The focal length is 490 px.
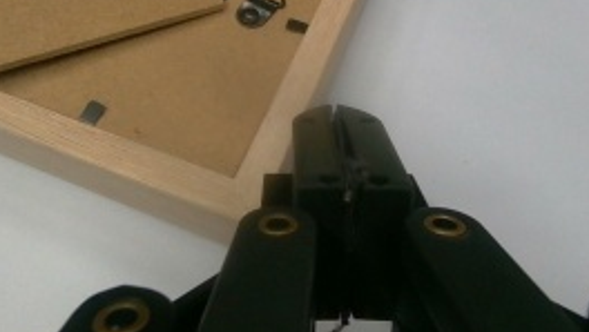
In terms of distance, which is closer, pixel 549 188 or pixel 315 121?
pixel 315 121

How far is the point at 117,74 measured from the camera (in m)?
0.128

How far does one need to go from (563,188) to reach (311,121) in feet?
0.309

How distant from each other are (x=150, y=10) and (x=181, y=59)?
0.061ft

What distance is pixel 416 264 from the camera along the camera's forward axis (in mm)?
66

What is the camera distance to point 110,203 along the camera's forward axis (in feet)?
0.459

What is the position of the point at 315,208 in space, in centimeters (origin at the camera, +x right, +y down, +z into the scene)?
(0.3, 0.6, 7.4)

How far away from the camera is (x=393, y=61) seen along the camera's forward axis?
168 millimetres

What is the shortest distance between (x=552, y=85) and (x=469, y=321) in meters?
0.139

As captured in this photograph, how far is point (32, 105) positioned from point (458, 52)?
0.137 meters

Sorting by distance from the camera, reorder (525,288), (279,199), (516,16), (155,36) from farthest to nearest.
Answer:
(516,16) → (155,36) → (279,199) → (525,288)

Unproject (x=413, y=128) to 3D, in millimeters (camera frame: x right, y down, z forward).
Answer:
(38, -12, 156)

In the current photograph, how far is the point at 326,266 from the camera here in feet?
0.246

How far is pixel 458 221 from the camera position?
0.072m

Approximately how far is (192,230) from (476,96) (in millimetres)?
101

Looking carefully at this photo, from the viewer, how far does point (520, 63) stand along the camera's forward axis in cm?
16.9

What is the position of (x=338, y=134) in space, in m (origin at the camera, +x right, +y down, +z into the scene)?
(0.008, -0.006, 0.089)

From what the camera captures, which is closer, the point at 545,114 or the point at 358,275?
the point at 358,275

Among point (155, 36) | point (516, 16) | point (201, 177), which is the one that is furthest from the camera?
point (516, 16)

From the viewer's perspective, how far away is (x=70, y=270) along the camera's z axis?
0.131 metres

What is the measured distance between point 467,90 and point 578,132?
0.037m

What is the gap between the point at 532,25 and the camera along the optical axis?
0.583 feet

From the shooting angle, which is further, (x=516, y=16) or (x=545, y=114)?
(x=516, y=16)
